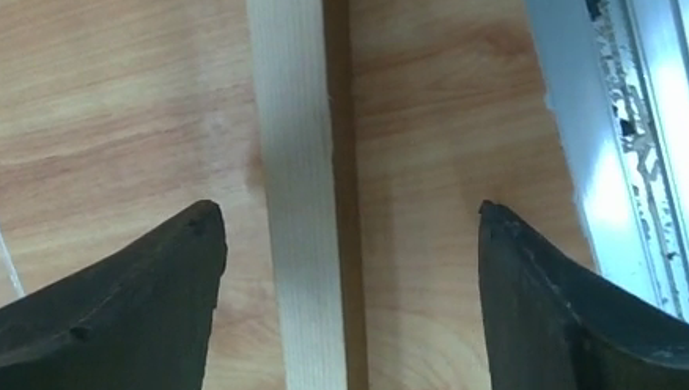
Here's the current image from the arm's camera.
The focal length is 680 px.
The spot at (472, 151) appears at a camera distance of 0.15 metres.
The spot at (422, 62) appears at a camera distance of 0.14 metres.
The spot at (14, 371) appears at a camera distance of 0.07 metres.
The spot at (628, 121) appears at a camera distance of 0.16 metres.
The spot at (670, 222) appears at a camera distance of 0.17 metres.
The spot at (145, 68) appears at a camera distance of 0.16 metres.
